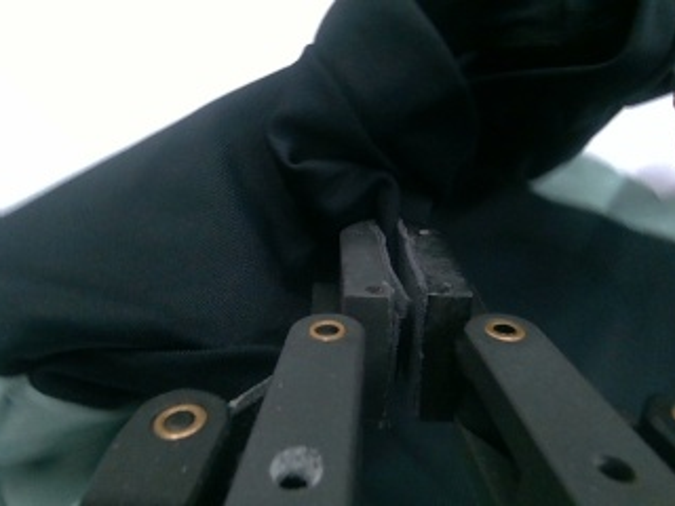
Prompt: Is it the case that pixel [589, 306] is closer to the camera than pixel [346, 68]?
Response: Nope.

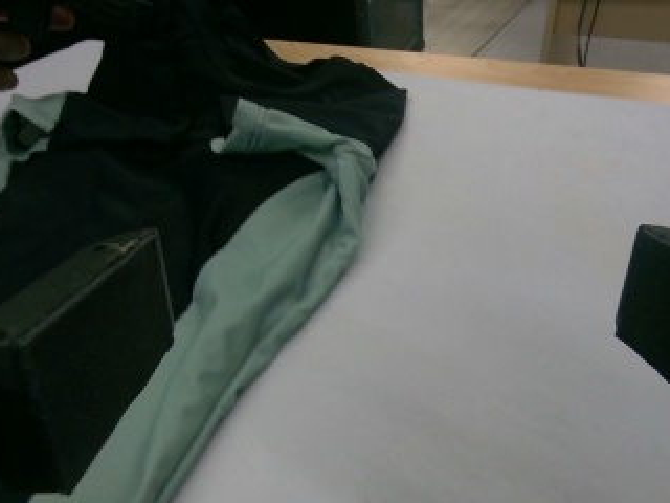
Prompt: Is it the case that pixel [635, 193] is closer to the camera than pixel [539, 327]?
Response: Nope.

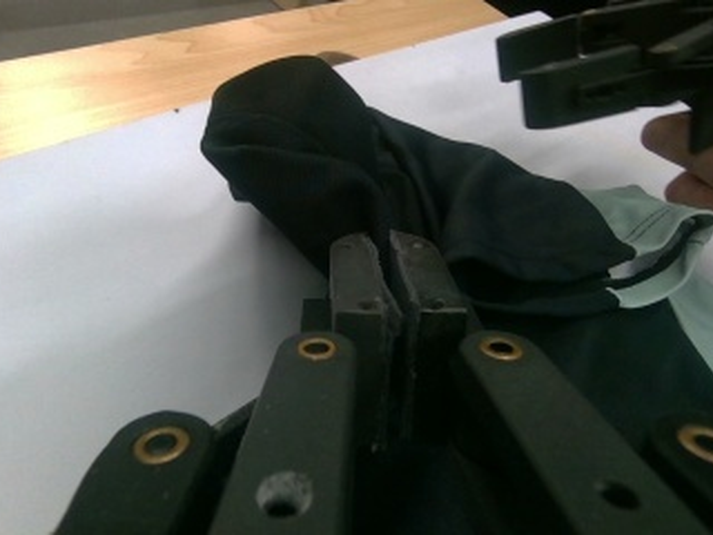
Prompt: Is it the case that pixel [526, 306] is closer to the camera than pixel [143, 406]?
Response: Nope.

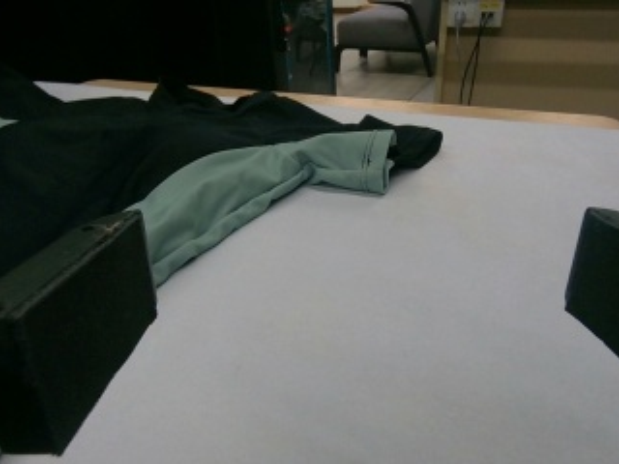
Prompt: Is it the case that pixel [405, 256] is closer to the camera than pixel [525, 29]?
Response: Yep.

